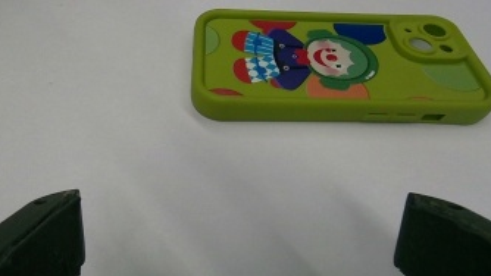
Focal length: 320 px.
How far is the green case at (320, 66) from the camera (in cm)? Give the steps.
True size: about 15.0 cm
Endpoints: (193, 64), (486, 69)
Apparent size = sqrt((486 - 193)^2 + (69 - 64)^2) = 293 px
Depth = focal length * true size / apparent size = 320 * 15.0 / 293 = 16.4 cm
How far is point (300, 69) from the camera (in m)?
0.164
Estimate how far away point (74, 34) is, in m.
0.197
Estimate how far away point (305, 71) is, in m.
0.163
